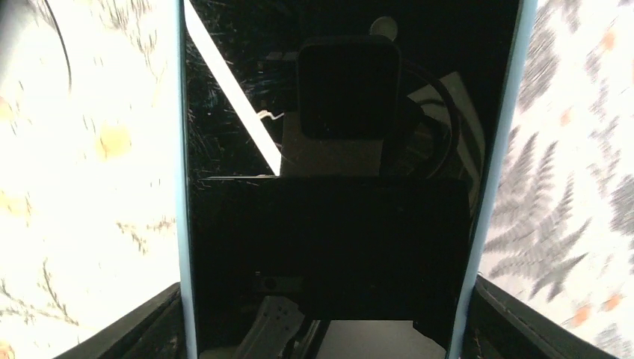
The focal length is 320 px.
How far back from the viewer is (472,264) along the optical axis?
76mm

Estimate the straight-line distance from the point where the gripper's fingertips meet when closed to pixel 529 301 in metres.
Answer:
0.212

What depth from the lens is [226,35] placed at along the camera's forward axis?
64 millimetres

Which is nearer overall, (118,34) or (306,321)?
(306,321)

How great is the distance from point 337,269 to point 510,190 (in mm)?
188

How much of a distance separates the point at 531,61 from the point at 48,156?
0.275 meters

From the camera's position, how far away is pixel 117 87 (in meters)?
0.140

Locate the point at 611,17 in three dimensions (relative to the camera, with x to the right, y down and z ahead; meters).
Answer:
(0.209, -0.118, 0.228)

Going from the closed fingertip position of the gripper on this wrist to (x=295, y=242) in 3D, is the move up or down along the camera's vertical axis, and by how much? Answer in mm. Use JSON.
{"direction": "up", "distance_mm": 20}

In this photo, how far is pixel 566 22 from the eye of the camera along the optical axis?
21.5cm

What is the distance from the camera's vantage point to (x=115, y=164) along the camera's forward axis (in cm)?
14.3

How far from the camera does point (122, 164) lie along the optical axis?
0.144 metres

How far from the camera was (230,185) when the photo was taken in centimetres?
7.2

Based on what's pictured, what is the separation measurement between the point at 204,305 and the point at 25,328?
0.120 meters

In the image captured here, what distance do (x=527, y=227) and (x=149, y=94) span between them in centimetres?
24.8

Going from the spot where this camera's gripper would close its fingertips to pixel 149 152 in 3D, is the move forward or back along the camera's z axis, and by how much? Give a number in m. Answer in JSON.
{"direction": "forward", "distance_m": 0.052}

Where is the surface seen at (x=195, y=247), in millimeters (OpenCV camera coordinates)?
(-30, 16, 77)

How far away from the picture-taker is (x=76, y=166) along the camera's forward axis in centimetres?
13.8

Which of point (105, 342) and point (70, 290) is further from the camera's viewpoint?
point (70, 290)

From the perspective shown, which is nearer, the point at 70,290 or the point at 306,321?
the point at 306,321

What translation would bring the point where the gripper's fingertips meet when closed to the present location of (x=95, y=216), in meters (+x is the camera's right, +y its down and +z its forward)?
(-0.102, -0.019, 0.047)

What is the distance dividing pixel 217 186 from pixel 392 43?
48mm

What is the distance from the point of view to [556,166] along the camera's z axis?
0.226 metres

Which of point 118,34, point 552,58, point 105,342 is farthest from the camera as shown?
point 552,58

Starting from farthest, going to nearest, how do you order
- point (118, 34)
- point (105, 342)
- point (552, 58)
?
point (552, 58) > point (118, 34) > point (105, 342)

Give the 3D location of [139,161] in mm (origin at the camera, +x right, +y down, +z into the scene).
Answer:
(-82, -10, 146)

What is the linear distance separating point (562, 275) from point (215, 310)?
0.878 feet
